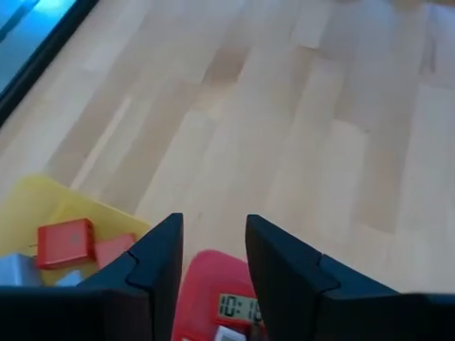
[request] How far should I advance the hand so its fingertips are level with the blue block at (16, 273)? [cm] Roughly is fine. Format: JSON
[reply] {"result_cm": 15}
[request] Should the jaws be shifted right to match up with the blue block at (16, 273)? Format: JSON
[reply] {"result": false}
